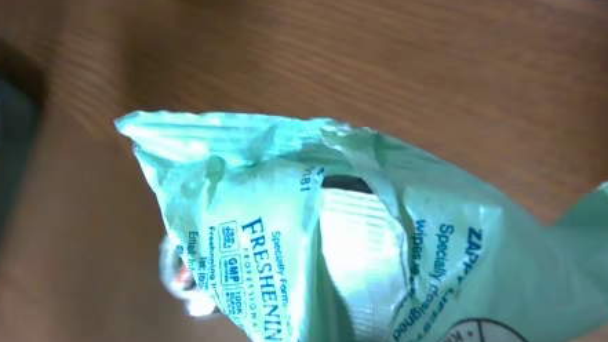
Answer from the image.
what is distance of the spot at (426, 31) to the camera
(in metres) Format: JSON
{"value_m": 0.267}
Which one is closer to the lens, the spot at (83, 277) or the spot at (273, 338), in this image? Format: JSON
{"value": "spot at (273, 338)"}
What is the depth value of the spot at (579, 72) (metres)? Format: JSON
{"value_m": 0.219}
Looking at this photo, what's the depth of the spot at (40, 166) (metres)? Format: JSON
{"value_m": 0.483}
